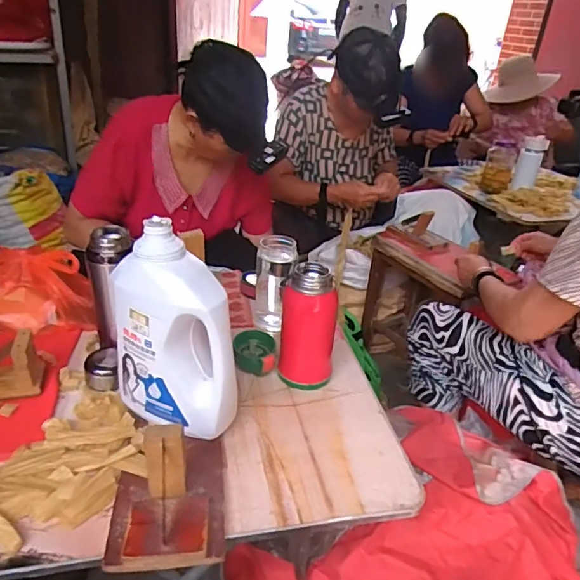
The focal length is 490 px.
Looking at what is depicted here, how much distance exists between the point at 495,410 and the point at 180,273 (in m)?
0.742

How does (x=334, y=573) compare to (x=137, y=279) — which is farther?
(x=334, y=573)

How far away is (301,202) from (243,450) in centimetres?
113.9

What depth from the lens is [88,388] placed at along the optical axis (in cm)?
73.3

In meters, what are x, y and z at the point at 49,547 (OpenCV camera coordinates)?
(-0.250, 0.268, 0.511)

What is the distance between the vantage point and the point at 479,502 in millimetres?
930

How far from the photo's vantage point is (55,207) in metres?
1.922

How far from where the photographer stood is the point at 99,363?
28.58 inches

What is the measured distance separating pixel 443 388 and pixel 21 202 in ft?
5.235

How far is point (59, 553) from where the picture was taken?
0.507 metres

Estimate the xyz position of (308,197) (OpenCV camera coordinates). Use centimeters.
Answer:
(6.3, -31.2, 166.2)

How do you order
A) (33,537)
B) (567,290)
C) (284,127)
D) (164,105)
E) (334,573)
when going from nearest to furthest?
(33,537) → (567,290) → (334,573) → (164,105) → (284,127)

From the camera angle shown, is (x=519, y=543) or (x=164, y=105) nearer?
(x=519, y=543)

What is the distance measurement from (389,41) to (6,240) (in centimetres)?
148.0

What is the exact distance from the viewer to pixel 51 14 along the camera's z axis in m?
2.178

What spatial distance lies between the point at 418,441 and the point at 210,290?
0.718 m

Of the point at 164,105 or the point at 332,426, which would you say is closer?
the point at 332,426

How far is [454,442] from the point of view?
1.062 meters

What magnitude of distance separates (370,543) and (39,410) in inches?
24.27

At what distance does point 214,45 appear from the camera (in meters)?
1.017

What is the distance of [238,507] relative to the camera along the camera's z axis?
22.04 inches

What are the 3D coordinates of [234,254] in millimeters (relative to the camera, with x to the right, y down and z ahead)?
(-164, -104, 1453)

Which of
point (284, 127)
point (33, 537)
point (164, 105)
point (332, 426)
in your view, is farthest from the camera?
point (284, 127)
